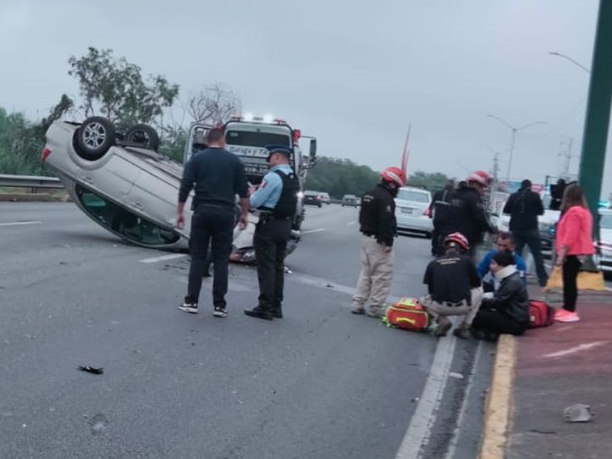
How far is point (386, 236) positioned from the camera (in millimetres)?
10092

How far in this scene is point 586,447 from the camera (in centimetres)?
535

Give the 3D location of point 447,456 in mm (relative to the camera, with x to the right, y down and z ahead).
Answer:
(876, 1410, 5415)

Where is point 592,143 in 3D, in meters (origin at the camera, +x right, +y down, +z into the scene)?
(4.66, -1.40, 14.29)

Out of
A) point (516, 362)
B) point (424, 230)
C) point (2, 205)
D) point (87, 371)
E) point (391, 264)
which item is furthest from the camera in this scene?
point (424, 230)

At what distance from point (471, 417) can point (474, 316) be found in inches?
125

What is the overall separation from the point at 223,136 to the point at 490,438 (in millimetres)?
4690

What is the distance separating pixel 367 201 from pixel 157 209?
4638 millimetres

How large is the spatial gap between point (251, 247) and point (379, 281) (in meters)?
3.94

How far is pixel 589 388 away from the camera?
691 centimetres

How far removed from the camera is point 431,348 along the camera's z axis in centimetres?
882

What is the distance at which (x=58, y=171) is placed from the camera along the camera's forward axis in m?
14.2

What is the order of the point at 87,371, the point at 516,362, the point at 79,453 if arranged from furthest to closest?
the point at 516,362 → the point at 87,371 → the point at 79,453

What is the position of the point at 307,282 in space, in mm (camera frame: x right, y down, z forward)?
(18, 795, 12980)

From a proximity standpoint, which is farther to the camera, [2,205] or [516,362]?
[2,205]

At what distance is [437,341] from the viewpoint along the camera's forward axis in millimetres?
9282

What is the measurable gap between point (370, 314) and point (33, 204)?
58.4ft

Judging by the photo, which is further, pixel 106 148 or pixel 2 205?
pixel 2 205

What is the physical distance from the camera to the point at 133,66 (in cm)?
4579

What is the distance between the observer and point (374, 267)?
10.2 m

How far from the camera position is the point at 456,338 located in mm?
9550

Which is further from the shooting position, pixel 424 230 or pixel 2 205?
pixel 424 230

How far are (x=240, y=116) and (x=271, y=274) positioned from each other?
11.8 meters
